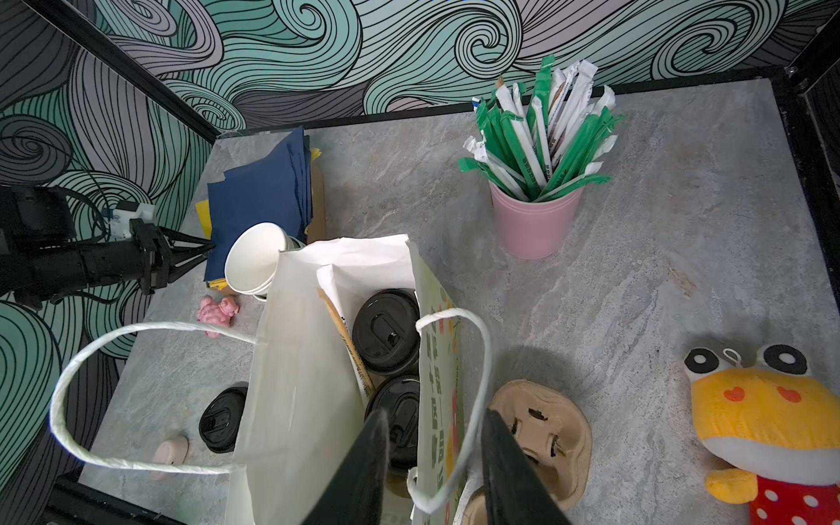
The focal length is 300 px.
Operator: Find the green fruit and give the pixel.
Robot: green fruit not visible
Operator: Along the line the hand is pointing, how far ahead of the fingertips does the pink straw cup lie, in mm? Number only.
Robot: 262
